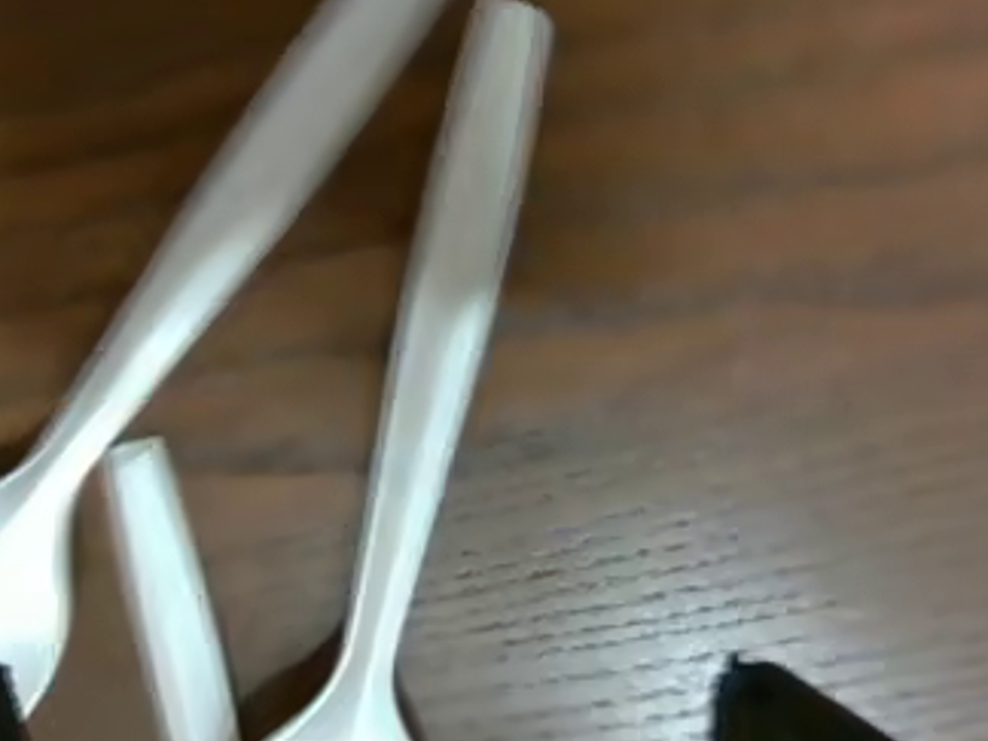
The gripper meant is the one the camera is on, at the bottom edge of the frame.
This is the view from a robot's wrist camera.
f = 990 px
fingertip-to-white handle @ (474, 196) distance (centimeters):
7.5
